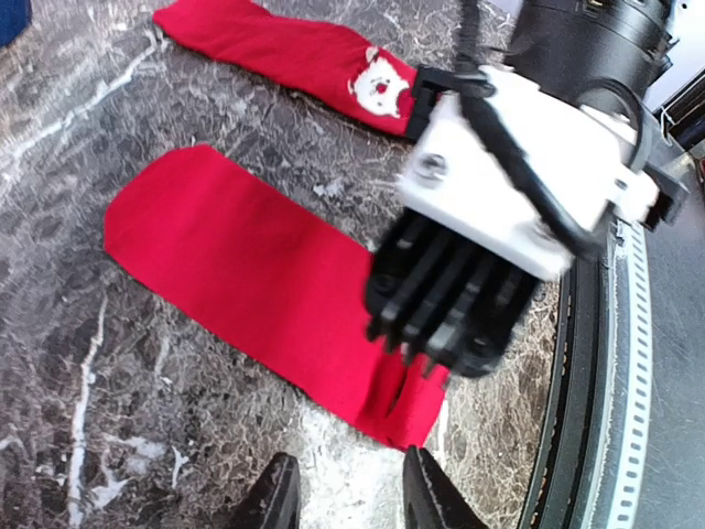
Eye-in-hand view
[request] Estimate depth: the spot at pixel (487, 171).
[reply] Approx. 69 mm.
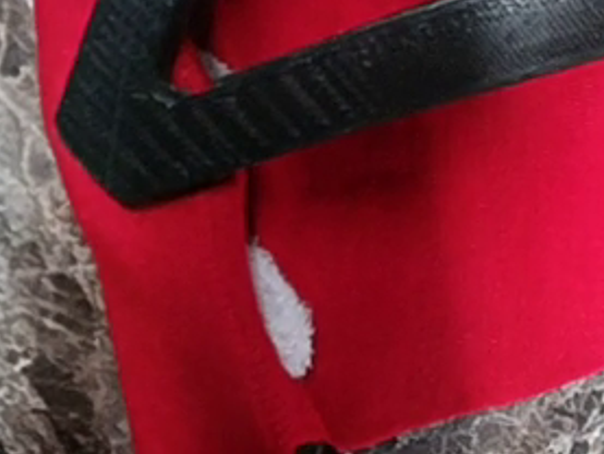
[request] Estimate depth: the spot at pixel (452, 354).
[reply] Approx. 128 mm.
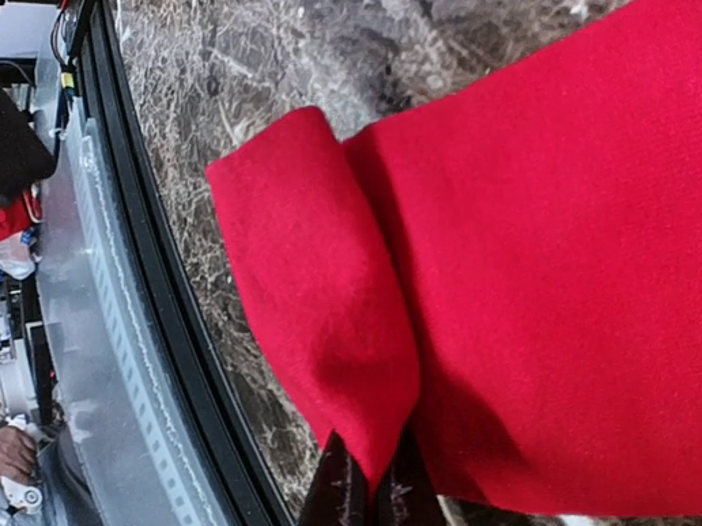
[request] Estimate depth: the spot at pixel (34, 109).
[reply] Approx. 535 mm.
